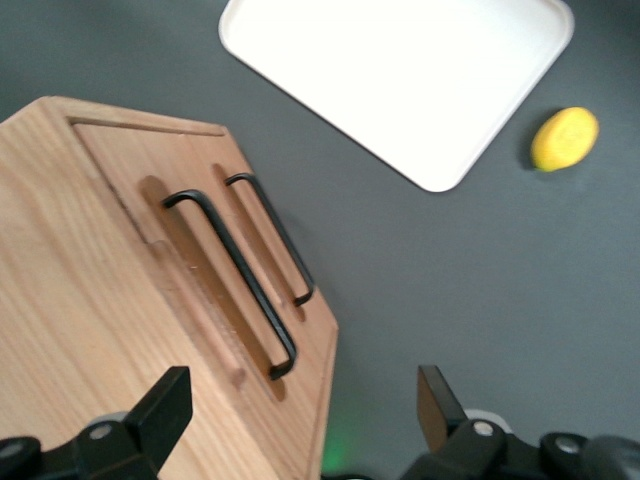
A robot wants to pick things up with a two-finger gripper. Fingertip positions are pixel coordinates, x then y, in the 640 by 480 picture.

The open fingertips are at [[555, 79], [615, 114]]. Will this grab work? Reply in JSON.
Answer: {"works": false, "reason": "misses"}

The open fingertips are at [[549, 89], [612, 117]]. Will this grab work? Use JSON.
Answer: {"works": false, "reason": "slips"}

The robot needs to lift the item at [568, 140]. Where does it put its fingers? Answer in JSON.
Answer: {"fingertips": [[527, 128], [587, 157]]}

